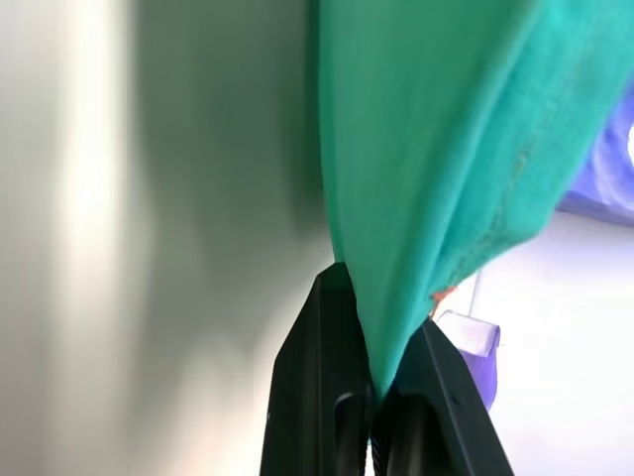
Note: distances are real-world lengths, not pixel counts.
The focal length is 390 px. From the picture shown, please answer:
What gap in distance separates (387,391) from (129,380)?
0.06 metres

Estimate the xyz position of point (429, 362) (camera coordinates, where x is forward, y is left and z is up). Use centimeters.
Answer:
(6.4, -1.9, -2.0)

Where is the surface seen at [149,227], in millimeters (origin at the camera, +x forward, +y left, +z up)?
(80, 34, 2)

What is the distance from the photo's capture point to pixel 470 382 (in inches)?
2.48

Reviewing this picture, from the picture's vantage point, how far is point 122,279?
78 millimetres

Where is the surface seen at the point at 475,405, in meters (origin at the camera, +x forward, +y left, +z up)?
(0.061, -0.025, -0.026)

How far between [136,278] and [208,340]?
0.03 m

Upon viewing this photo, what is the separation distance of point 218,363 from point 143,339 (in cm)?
2.6

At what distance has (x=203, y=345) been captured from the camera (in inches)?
3.92

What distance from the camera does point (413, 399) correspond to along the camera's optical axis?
0.198 feet

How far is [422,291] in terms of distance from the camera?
64mm

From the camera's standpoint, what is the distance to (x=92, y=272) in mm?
73

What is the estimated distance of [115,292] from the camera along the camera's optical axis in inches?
3.06

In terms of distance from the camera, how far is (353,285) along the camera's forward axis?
7.6 centimetres

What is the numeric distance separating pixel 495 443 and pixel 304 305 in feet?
0.12

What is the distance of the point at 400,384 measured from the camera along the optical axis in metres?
0.06
